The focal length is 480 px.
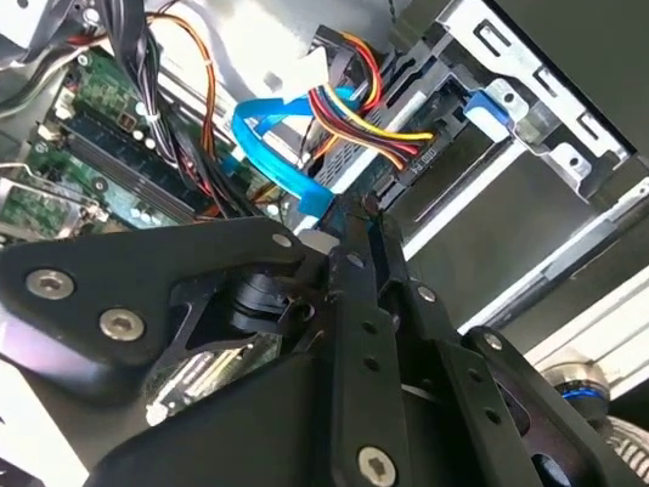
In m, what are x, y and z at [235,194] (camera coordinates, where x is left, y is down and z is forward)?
(0.051, -0.027, 0.276)

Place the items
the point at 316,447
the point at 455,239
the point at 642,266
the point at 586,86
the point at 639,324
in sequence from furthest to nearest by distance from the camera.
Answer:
the point at 639,324
the point at 455,239
the point at 642,266
the point at 586,86
the point at 316,447

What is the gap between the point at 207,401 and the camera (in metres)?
0.07

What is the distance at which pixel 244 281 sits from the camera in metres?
0.10

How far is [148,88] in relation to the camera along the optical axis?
24.0cm

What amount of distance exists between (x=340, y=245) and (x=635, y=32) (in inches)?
4.17

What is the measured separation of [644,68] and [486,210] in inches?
5.66

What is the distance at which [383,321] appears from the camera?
0.311 ft

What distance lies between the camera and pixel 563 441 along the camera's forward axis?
9.4 centimetres

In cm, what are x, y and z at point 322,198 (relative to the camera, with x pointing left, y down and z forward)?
(0.1, -1.5, 16.5)

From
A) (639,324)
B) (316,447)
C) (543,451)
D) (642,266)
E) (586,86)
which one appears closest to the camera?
(316,447)

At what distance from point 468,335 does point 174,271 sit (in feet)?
0.23

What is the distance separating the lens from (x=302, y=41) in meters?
0.31

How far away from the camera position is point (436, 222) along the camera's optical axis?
19.5cm

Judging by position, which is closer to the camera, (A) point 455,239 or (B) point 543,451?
(B) point 543,451

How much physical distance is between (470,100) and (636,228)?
0.07m

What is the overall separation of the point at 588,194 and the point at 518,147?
0.100 feet

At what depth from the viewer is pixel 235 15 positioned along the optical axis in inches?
11.77

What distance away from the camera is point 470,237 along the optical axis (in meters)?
0.28

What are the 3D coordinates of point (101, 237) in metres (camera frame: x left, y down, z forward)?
(0.039, -0.001, 0.084)

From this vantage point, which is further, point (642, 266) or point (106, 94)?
point (106, 94)

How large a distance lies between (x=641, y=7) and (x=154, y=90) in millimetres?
204
